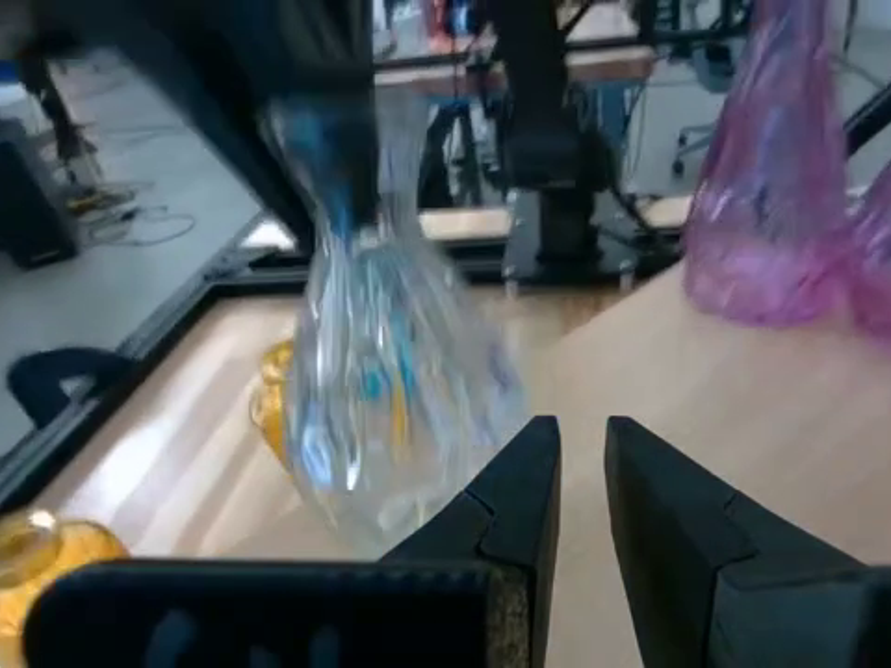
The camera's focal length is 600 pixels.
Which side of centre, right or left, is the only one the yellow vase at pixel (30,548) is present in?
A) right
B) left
B) left
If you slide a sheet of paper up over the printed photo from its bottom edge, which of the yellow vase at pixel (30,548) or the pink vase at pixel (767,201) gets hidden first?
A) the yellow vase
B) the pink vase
A) the yellow vase
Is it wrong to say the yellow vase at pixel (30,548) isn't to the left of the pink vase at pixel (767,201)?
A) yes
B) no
A) yes
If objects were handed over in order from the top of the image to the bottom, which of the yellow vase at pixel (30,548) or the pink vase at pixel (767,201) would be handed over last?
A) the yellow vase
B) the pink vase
A) the yellow vase
